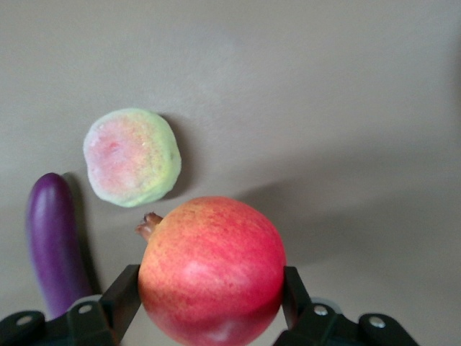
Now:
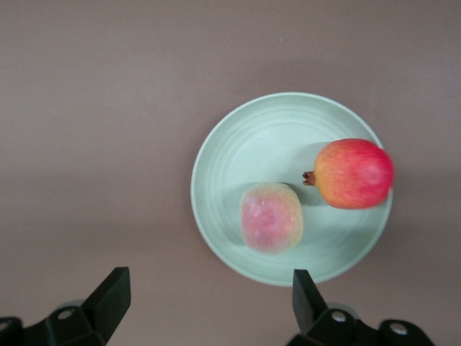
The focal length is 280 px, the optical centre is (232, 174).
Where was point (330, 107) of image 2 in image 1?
out of view
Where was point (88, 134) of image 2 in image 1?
[293, 54]
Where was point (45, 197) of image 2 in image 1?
[238, 174]
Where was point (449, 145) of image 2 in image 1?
out of view
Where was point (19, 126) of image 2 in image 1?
[178, 77]
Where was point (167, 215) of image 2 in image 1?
[442, 142]
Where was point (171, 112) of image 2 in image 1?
out of view
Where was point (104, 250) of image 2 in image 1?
[347, 228]
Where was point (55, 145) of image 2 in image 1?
[240, 89]
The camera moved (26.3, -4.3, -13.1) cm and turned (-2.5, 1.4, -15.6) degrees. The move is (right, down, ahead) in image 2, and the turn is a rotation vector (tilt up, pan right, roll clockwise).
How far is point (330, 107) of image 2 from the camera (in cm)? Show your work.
Match in image 1: out of view, so can't triangulate
Depth by eye: about 30.8 cm
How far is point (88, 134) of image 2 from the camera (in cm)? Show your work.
Match in image 1: (293, 54)
Lens distortion: small
Without the rotation = (293, 54) rotated by (2.5, -1.4, 15.6) degrees = (319, 61)
Shift in x = 319 - 88 = 231 px
Pixels from centre = 319 - 232 = 87 px
Depth = (focal length * move right - pixels from centre * move ahead) / shift = (280 * 26.3 - 87 * (-13.1)) / 231 = (7364 - (-1139.7)) / 231 = 8503.7 / 231 = 36.8 cm
